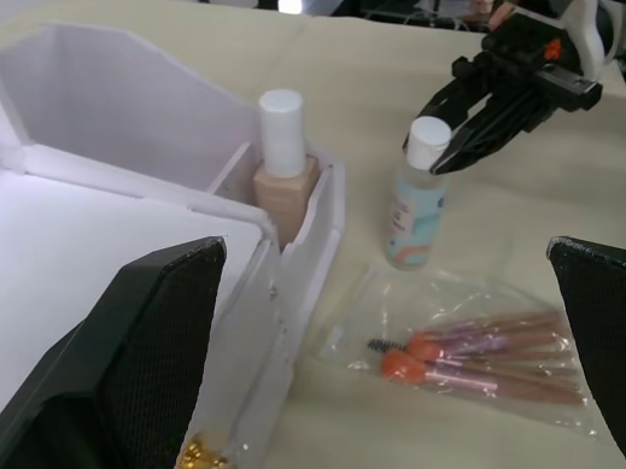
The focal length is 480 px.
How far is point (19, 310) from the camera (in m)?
0.150
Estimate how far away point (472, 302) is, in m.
0.303
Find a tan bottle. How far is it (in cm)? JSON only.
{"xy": [287, 174], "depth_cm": 26.3}
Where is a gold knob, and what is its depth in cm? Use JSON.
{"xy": [202, 458], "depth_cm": 14.2}
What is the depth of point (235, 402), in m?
0.167
